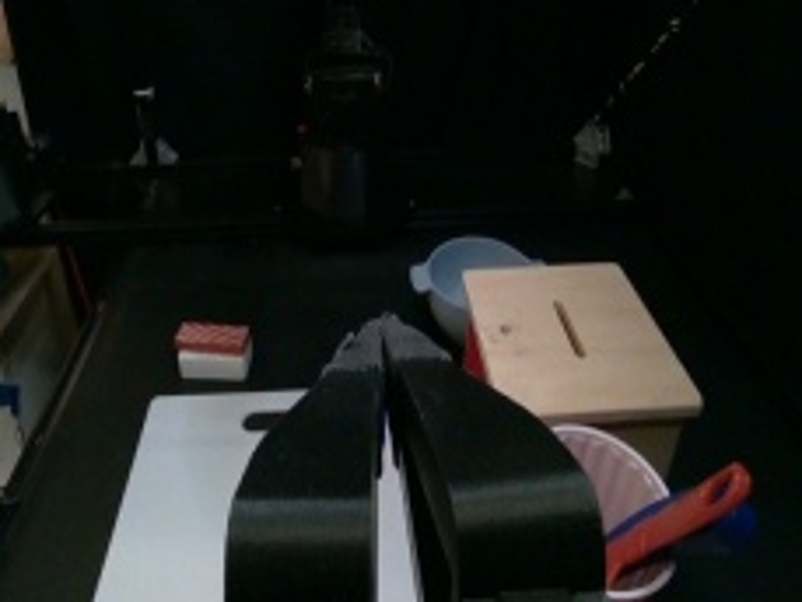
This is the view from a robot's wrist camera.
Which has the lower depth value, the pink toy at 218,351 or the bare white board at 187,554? the bare white board
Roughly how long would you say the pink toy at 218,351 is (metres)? 0.078 metres
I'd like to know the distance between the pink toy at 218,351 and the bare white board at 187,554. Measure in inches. 6.9 inches
